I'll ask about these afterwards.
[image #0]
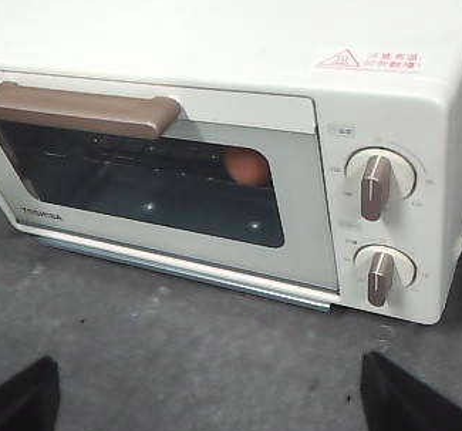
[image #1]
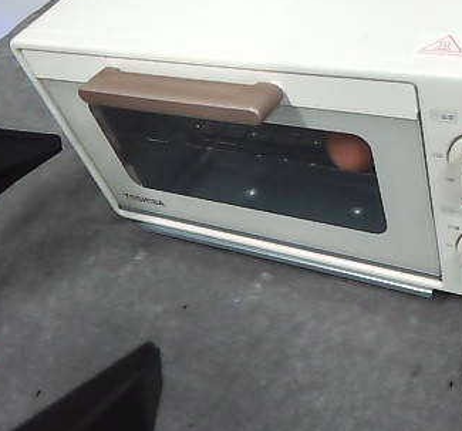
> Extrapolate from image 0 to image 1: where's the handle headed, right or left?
Right
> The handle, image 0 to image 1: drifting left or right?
Right
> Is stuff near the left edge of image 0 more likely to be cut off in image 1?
No
